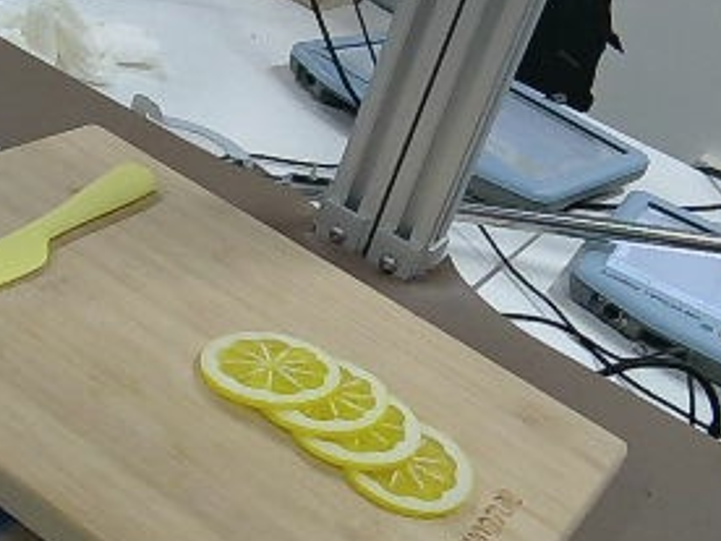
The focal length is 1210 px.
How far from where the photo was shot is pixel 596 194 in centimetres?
109.3

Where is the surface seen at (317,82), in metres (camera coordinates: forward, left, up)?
(1.102, 0.040, 0.170)

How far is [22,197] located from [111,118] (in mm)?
149

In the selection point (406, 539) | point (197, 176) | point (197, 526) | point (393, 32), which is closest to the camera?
point (197, 526)

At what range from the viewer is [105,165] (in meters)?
0.62

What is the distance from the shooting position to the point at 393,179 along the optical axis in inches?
24.61

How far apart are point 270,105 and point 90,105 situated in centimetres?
36.5

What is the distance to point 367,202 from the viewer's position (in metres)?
0.64

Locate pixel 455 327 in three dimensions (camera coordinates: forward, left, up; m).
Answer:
(0.614, -0.048, -0.029)

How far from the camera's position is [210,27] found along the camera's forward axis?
3.871 feet

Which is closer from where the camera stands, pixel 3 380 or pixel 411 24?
pixel 3 380

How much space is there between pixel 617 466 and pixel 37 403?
259 mm

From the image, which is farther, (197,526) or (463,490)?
(463,490)

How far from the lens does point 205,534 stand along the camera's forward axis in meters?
0.42

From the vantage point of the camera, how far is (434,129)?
1.988 feet

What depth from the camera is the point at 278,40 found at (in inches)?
47.70

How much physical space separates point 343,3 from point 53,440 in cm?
99.8

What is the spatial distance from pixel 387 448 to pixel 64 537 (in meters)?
0.14

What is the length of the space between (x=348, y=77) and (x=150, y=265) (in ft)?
1.90

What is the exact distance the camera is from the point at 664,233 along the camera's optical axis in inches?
37.38

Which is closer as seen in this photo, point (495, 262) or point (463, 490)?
point (463, 490)

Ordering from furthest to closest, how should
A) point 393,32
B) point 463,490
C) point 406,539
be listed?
point 393,32, point 463,490, point 406,539

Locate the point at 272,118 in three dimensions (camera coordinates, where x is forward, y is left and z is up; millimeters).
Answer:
(1045, 76, 131)
